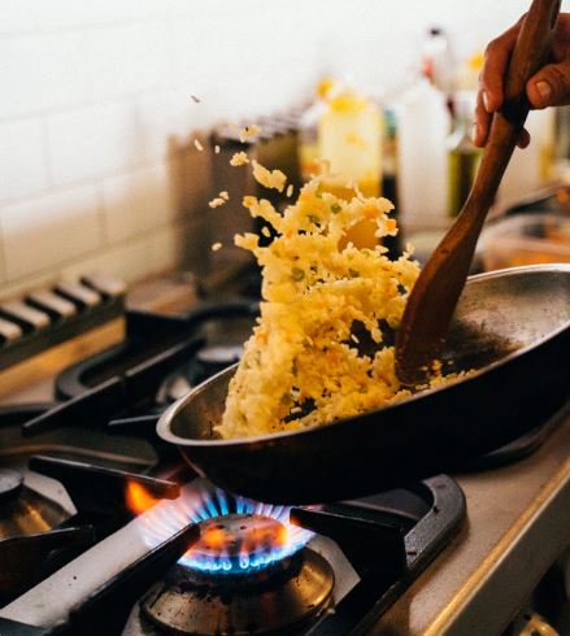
From the lens, the white bottle near (422, 157) is about 234 centimeters away.
The camera sees the clear plastic bottle near (352, 152) at a depth of 223 centimeters.
The vector from the white bottle near (422, 157) to the clear plastic bottle near (352, 152) has a length of 16 centimeters.
Depth comparison of point (217, 513) and point (159, 138): the farther is point (159, 138).
Judging by eye, point (308, 295) is 141 centimeters from the camera.
The camera sees point (540, 364) at a depth of 135 centimeters.
